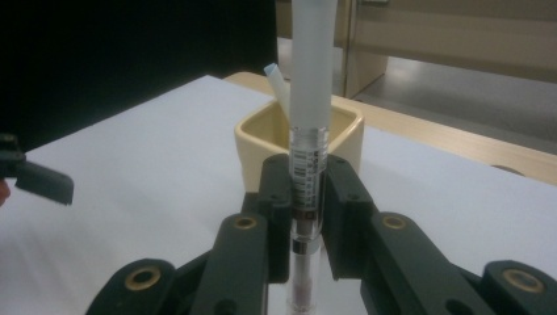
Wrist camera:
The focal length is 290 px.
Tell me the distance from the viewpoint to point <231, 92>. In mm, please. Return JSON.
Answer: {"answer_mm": 539}
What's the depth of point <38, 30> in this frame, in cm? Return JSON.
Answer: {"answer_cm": 66.4}
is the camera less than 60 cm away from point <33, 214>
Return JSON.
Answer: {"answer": true}
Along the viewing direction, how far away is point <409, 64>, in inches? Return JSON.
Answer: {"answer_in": 90.8}
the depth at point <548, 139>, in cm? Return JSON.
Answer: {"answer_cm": 144.8}
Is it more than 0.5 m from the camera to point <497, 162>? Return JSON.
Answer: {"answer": false}
